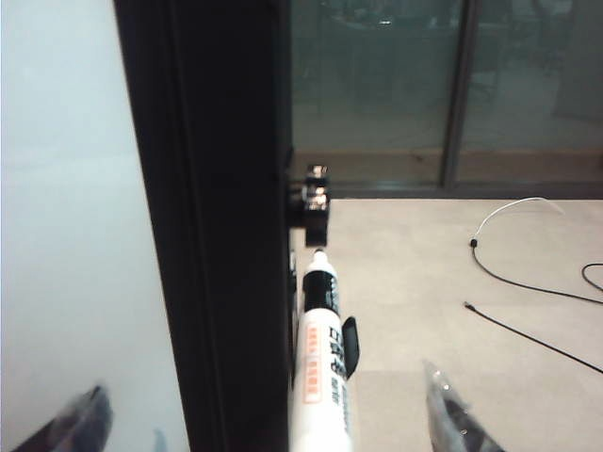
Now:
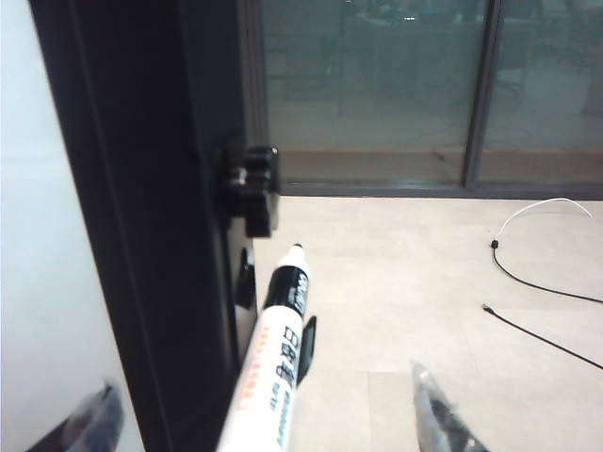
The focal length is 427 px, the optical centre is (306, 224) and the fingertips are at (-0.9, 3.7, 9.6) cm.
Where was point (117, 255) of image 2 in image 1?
[188, 263]
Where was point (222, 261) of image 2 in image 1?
[287, 268]
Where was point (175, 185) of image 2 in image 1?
[254, 201]
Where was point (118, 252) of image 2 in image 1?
[190, 260]
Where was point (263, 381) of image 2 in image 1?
[322, 377]
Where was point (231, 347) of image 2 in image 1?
[289, 346]
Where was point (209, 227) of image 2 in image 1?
[280, 238]
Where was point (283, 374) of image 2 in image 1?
[337, 370]
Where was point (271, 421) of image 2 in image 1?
[337, 413]
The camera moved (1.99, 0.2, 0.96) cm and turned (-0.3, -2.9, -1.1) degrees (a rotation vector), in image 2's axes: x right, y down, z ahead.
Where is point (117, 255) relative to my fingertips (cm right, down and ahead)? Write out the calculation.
Match in image 1: (188, 263)
Lens distortion: small
Without the rotation = (188, 263) rotated by (0.3, 2.9, 1.1) degrees = (210, 258)
Disparity in x = 210 - 117 = 93 px
Pixels from centre = 210 - 306 = -96 px
Depth = (focal length × move right - pixels from centre × move ahead) / disparity = (427 × 1.99 - (-96) × 0.96) / 93 = (849.73 - (-92.16)) / 93 = 941.89 / 93 = 10.1 cm
Right of the camera = (x - centre x) × depth / focal length = (117 - 306) × 10.1 / 427 = -4.5 cm
Down from the camera = (y - centre y) × depth / focal length = (255 - 224) × 10.1 / 427 = 0.7 cm
From the fingertips = (right, down, depth) - fingertips = (-4.5, 0.7, 10.1) - (-0.9, 3.7, 9.6) = (-3.6, -3.0, 0.5) cm
If I closed now, would that point be between the fingertips? no
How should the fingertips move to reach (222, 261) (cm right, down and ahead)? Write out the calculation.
Match in image 1: (287, 268)
Lens distortion: small
Without the rotation = (287, 268) rotated by (0.3, 2.9, 1.1) degrees = (308, 266)
Disparity in x = 308 - 222 = 86 px
Pixels from centre = 308 - 306 = 2 px
Depth = (focal length × move right - pixels from centre × move ahead) / disparity = (427 × 1.99 - 2 × 0.96) / 86 = (849.73 - 1.92) / 86 = 847.81 / 86 = 9.9 cm
Right of the camera = (x - centre x) × depth / focal length = (222 - 306) × 9.9 / 427 = -1.9 cm
Down from the camera = (y - centre y) × depth / focal length = (261 - 224) × 9.9 / 427 = 0.9 cm
From the fingertips = (right, down, depth) - fingertips = (-1.9, 0.9, 9.9) - (-0.9, 3.7, 9.6) = (-1.0, -2.8, 0.3) cm
If I closed now, would that point be between the fingertips? no
